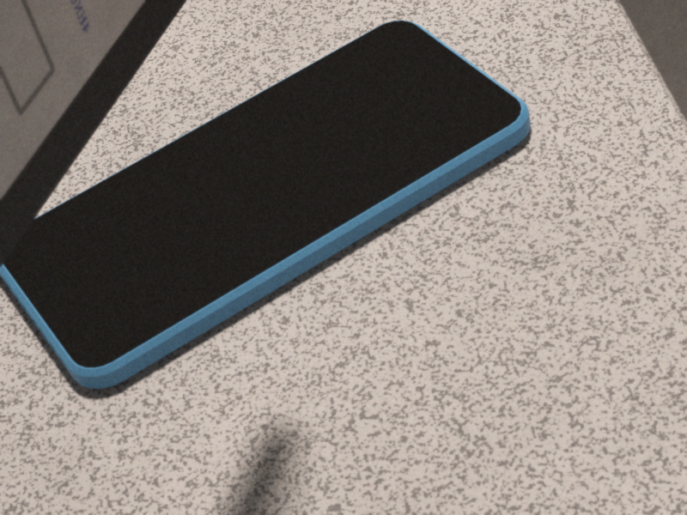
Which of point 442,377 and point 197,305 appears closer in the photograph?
point 442,377

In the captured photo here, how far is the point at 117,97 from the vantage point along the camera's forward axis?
0.323 m

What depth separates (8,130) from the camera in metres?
0.289

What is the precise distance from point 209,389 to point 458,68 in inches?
5.31

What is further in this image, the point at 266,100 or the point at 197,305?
the point at 266,100

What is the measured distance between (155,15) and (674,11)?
156.6 cm

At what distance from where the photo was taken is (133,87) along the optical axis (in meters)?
0.524

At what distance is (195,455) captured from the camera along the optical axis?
40.1cm

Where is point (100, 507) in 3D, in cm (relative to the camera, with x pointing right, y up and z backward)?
(-6.2, -6.4, -39.5)

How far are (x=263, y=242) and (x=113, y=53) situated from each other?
13.0cm

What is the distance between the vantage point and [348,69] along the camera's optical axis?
1.613ft

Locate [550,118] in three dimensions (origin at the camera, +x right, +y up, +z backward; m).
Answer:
(0.063, 0.042, -0.466)

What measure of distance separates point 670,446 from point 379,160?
0.132 metres

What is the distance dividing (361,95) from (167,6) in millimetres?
150

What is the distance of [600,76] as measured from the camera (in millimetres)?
475

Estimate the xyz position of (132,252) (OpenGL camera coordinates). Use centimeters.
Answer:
(-6.2, 0.1, -45.1)

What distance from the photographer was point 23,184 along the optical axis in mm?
296

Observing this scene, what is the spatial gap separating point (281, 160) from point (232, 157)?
17 mm

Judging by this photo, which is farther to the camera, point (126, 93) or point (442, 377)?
point (126, 93)

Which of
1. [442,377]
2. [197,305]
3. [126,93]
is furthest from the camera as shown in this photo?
[126,93]

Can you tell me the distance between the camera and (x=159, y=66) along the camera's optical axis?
20.85 inches

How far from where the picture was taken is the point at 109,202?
469 millimetres

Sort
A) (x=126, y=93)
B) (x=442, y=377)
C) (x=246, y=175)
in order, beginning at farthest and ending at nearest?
(x=126, y=93), (x=246, y=175), (x=442, y=377)
